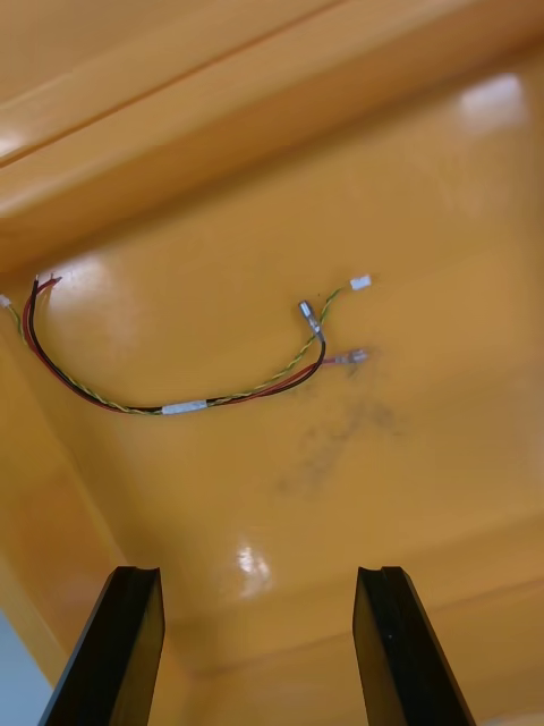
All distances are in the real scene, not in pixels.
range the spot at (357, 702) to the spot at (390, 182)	0.263 m
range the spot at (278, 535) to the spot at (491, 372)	0.143 m
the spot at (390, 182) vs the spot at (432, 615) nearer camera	the spot at (390, 182)
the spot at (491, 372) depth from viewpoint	0.221 m
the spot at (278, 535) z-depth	0.251 m
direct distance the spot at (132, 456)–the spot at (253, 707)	0.159 m
